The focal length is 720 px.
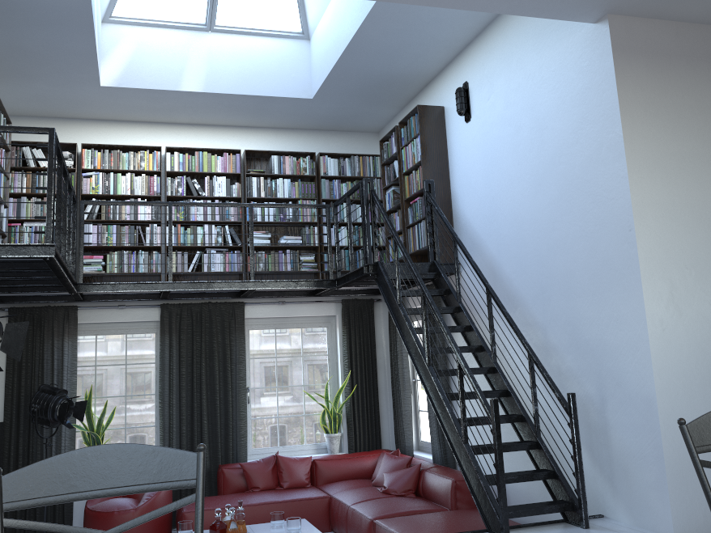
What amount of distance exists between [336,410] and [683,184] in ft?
16.1

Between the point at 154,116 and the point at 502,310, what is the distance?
4.79 metres

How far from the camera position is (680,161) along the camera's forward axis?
4.72 m

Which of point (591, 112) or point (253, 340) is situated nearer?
point (591, 112)

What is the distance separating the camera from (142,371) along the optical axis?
808 centimetres

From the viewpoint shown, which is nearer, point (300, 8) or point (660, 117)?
point (660, 117)

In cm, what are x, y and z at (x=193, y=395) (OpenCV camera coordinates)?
(-178, 142, 794)

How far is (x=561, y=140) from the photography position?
5.28 m

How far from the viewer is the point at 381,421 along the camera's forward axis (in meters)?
8.65

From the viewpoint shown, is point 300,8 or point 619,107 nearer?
point 619,107

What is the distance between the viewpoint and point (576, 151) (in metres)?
5.10

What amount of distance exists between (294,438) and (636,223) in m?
5.17

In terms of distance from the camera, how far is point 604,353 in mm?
4861

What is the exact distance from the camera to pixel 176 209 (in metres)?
8.03

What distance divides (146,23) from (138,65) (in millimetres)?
474

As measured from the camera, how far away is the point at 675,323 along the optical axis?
4519 mm

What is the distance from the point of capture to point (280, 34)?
7.82 meters

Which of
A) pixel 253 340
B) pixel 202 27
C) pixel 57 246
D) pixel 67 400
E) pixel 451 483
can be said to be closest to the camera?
pixel 57 246

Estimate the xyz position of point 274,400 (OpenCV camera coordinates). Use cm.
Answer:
(-94, 156, 846)

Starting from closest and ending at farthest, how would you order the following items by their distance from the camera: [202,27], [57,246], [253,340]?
[57,246], [202,27], [253,340]

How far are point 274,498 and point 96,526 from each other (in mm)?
1656

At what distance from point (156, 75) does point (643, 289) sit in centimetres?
528

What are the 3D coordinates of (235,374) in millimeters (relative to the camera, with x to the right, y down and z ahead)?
(-1355, 1209, 8152)
